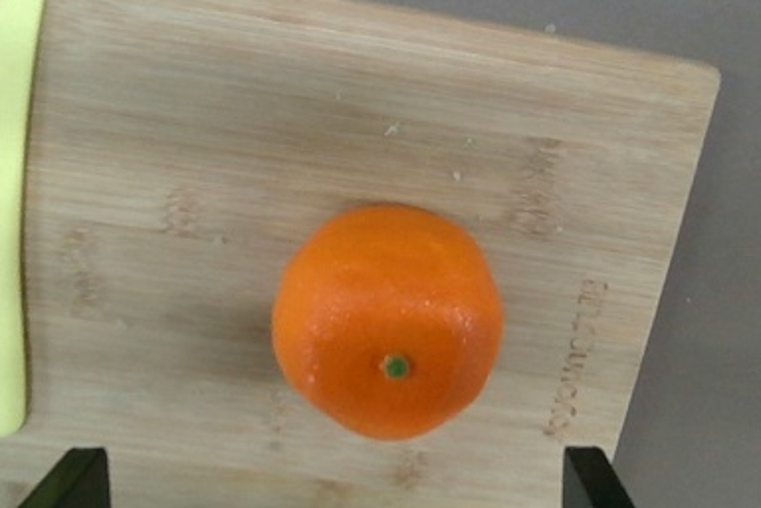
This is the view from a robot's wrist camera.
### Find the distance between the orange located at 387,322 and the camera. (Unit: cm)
About 22.5 centimetres.

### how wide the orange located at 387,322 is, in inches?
Roughly 2.8 inches.

